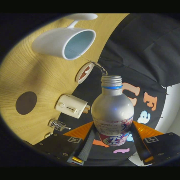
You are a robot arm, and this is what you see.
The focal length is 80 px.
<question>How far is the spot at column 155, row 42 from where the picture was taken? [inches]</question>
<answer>17.2 inches</answer>
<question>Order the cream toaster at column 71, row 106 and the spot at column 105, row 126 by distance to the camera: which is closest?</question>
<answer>the spot at column 105, row 126</answer>
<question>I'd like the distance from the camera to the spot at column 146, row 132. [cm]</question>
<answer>7.7 centimeters</answer>
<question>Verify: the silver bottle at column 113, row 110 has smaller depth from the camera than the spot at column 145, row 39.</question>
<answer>yes</answer>
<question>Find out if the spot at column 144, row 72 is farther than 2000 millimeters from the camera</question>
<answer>no</answer>
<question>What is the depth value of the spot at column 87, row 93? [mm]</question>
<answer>856 millimeters</answer>
